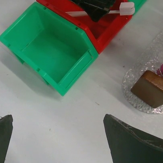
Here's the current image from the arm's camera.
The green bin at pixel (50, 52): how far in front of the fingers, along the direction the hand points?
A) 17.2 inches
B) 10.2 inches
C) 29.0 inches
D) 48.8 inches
B
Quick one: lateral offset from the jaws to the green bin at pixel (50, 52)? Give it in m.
0.019 metres to the left.
